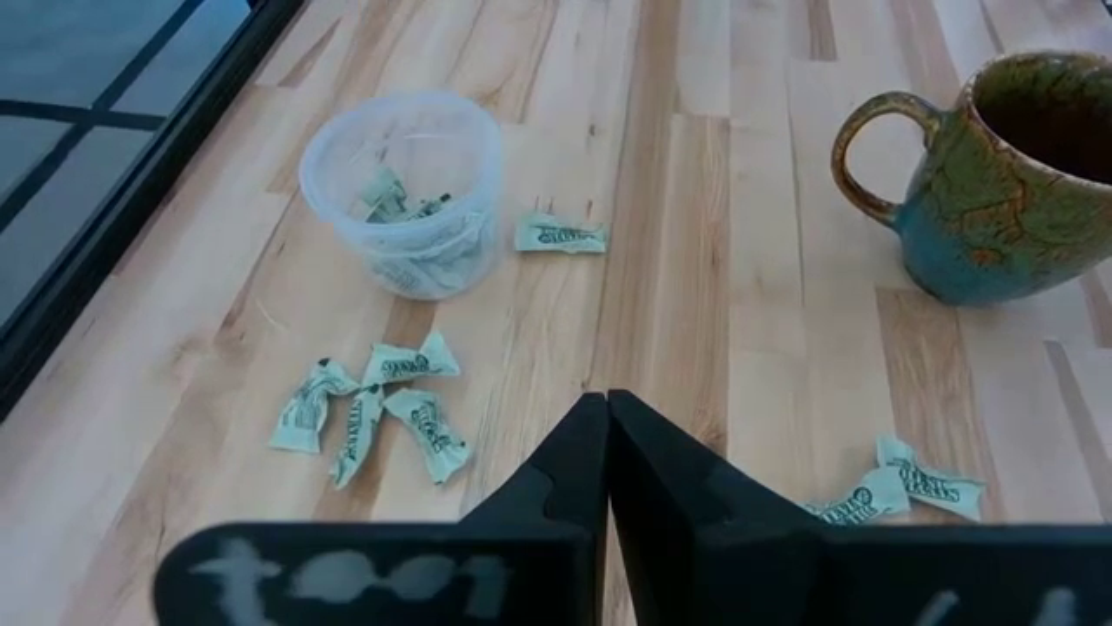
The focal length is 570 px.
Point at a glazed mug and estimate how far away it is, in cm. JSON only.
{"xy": [1001, 218], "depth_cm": 25.9}
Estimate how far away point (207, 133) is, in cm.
43.2
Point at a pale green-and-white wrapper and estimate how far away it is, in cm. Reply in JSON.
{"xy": [947, 492], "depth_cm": 26.7}
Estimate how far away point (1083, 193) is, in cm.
23.2
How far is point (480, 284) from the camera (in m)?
0.350
